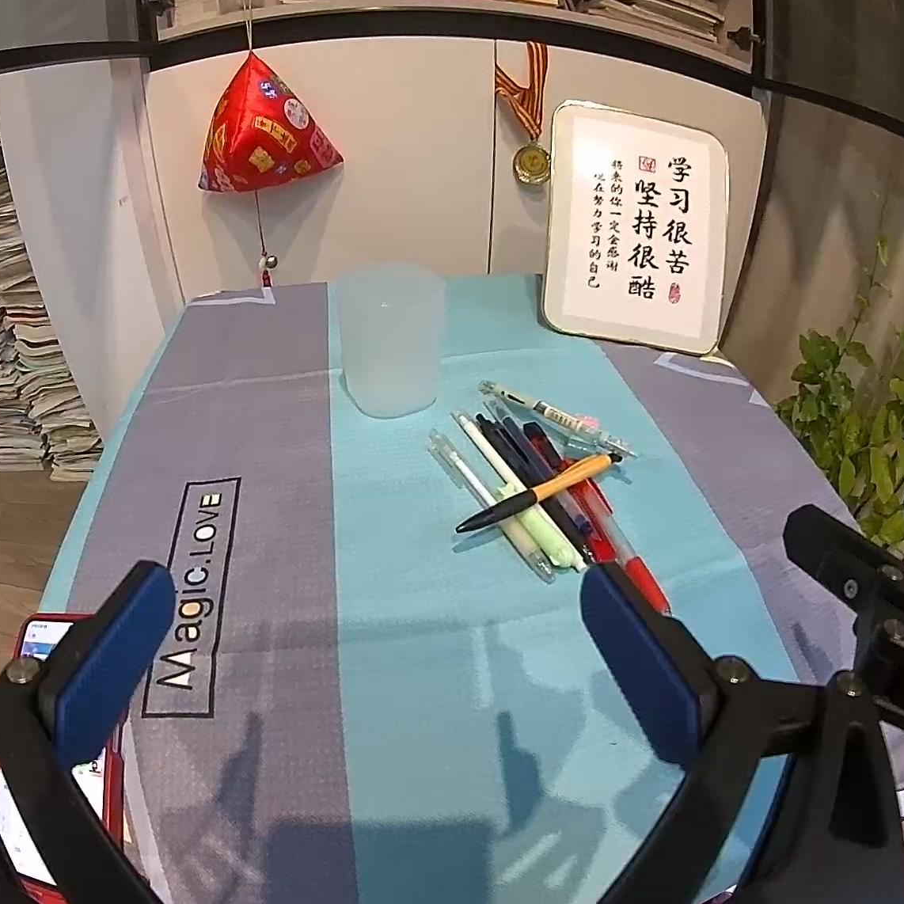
<question>Horizontally in the photo, is the path from the red phone to the frosted plastic cup to the right or to the left?</question>
<answer>right</answer>
<question>is the frosted plastic cup narrow enough for a gripper opening of 100 millimetres?</question>
<answer>Yep</answer>
<question>To get to the red phone, which way along the depth axis does the frosted plastic cup move, closer to the camera or farther from it?</question>
<answer>closer</answer>
<question>To place the frosted plastic cup at the red phone, would a person move it down or up in the picture?</question>
<answer>down</answer>
